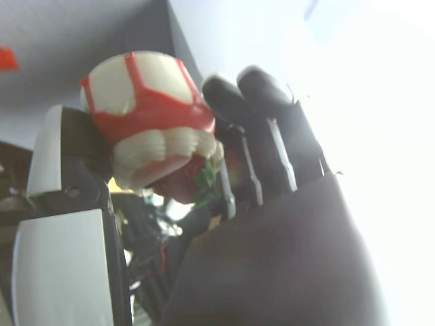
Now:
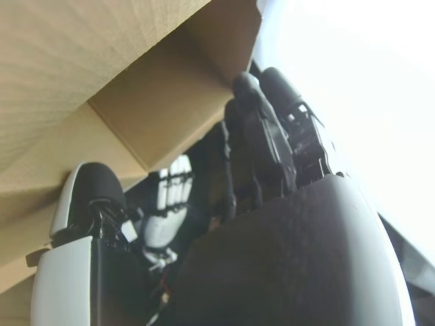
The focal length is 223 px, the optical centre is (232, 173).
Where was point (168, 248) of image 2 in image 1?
[176, 224]
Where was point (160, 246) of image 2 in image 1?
[172, 220]
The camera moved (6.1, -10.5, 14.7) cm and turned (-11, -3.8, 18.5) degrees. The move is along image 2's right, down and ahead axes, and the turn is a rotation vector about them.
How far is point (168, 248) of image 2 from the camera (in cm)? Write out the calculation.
Same point in image 1: (176, 224)
Lens distortion: small
Without the rotation = (176, 224) rotated by (11, 3.8, -18.5) degrees = (204, 193)
Disparity in y = 193 - 248 = -55 px
Pixels from centre = 193 - 173 = 20 px
Depth = (focal length × move down - pixels from centre × move ahead) / disparity = (223 × (-10.5) - 20 × 14.7) / (-55) = (-2341.5 - 294) / (-55) = -2635.5 / (-55) = 47.9 cm
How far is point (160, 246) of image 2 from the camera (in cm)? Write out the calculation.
Same point in image 1: (172, 220)
Lens distortion: small
Without the rotation = (172, 220) rotated by (11, 3.8, -18.5) degrees = (199, 190)
Disparity in y = 190 - 246 = -56 px
Pixels from centre = 190 - 173 = 17 px
Depth = (focal length × move down - pixels from centre × move ahead) / disparity = (223 × (-10.5) - 17 × 14.7) / (-56) = (-2341.5 - 249.9) / (-56) = -2591.4 / (-56) = 46.3 cm
